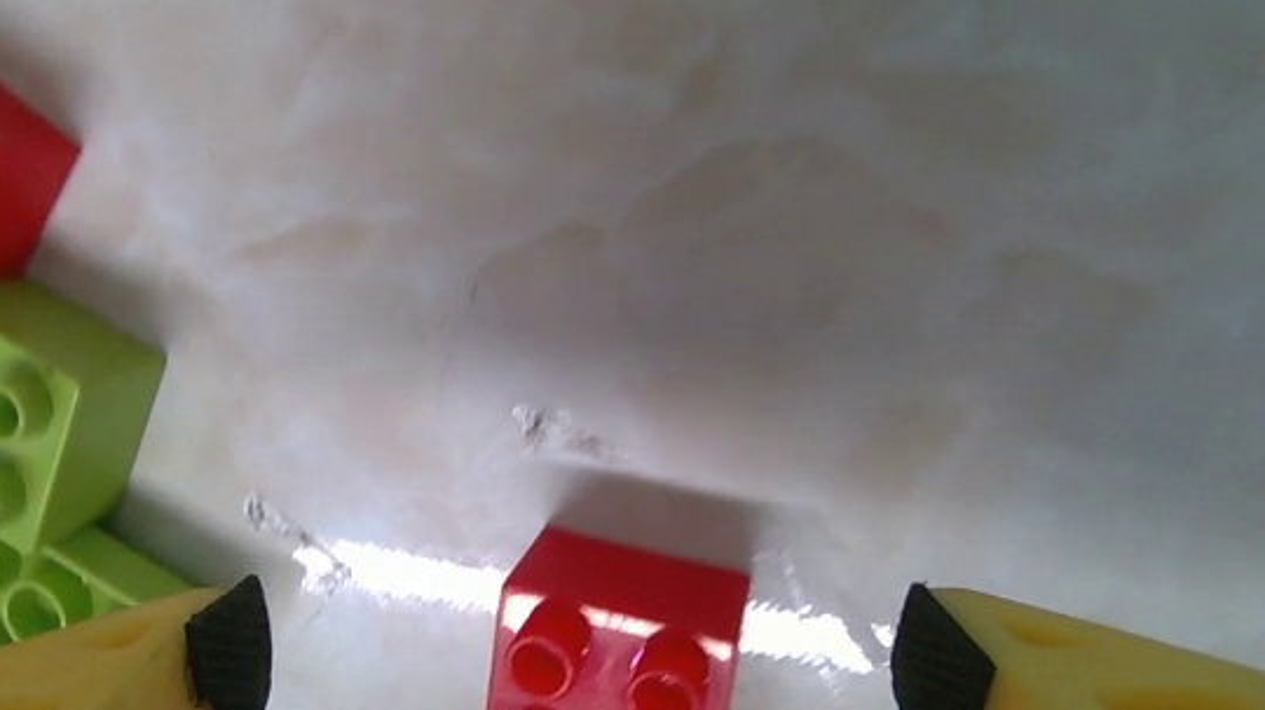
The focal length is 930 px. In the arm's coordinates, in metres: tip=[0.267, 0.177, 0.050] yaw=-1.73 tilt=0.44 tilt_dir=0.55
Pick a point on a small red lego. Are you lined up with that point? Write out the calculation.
Small red lego: pixel (614, 638)
Where the gripper would land: (660, 496)
Offset right in the picture: about -0.002 m
Offset up in the picture: about -0.013 m
Picture right, in the arm's axes = (cos(yaw), sin(yaw)) = (cos(-1.73), sin(-1.73)) = (-0.159, -0.987)
Picture up, in the arm's axes = (-sin(yaw), cos(yaw)) = (0.987, -0.159)
Move = offset right * picture right + offset up * picture up = -0.002 * (-0.159, -0.987) + (-0.013) * (0.987, -0.159) = (-0.013, 0.004) m
Target = tip + move = (0.267, 0.177) + (-0.013, 0.004) = (0.254, 0.181) m
Distance to move = sqrt((-0.013)^2 + 0.004^2) = 0.014 m
Lined up (within 0.02 m)? 0.014 < 0.02, so yes
